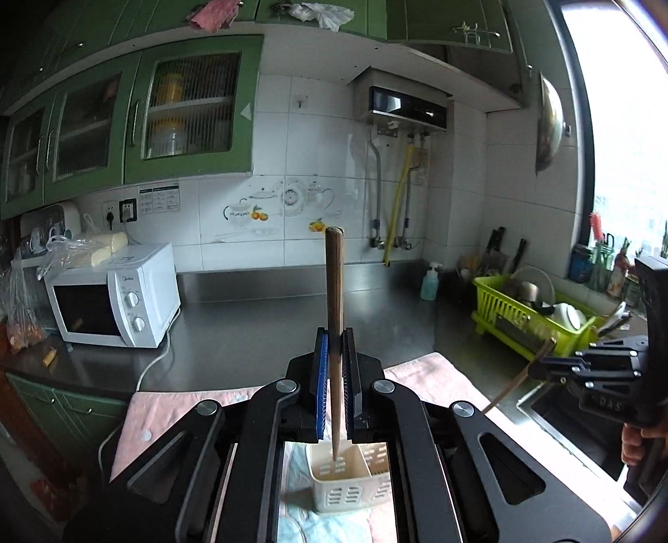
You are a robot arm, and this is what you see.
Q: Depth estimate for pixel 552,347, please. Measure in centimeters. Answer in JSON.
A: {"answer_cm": 16.2}
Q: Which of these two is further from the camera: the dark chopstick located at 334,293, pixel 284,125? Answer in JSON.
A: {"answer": "pixel 284,125"}
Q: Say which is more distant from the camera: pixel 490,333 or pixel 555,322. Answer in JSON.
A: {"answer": "pixel 490,333"}
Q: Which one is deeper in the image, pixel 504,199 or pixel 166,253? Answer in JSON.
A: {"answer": "pixel 504,199"}
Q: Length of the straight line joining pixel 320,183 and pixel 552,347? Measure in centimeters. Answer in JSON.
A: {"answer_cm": 93.7}
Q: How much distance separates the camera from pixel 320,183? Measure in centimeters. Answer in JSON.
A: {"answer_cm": 96.7}
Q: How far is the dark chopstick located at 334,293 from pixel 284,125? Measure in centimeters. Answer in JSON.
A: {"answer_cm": 94.8}
